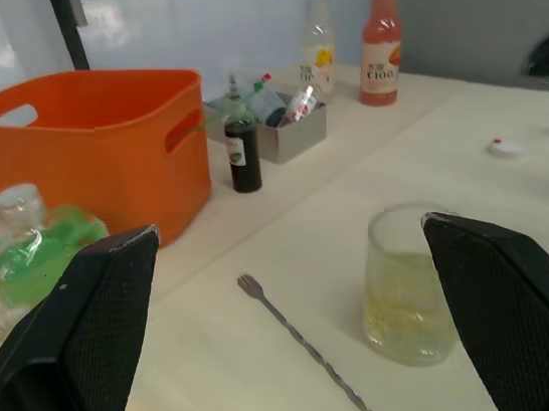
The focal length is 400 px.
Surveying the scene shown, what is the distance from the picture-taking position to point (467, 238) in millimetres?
86

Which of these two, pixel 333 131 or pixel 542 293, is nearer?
pixel 542 293

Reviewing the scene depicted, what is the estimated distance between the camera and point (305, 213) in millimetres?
459

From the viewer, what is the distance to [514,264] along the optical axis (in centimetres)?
7.1

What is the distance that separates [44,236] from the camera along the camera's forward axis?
1.005 feet

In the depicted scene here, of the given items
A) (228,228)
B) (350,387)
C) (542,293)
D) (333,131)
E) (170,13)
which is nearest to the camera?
(542,293)

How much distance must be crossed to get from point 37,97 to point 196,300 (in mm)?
350

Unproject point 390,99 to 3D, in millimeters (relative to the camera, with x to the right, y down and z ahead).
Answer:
(197, -180, 680)

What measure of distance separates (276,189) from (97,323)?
0.443m

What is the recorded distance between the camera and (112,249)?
2.96 inches

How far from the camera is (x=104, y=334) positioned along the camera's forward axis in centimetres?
6.7

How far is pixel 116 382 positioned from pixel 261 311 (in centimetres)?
28.2

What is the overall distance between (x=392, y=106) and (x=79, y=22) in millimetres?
586

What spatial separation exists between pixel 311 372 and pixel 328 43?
0.539 m

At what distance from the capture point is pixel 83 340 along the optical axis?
0.198ft

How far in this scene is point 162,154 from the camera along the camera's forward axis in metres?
0.375

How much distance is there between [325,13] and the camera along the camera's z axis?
0.642 m

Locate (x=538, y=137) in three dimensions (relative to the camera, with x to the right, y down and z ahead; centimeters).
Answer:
(35.6, -9.2, 54.3)

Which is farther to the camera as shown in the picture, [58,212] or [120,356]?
[58,212]

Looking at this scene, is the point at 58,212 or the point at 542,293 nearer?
the point at 542,293

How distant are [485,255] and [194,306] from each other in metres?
0.311

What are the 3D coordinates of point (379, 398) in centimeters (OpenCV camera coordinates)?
(7.1, 13.1, 27.4)

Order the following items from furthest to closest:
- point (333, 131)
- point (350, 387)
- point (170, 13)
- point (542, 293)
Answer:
point (170, 13)
point (333, 131)
point (350, 387)
point (542, 293)
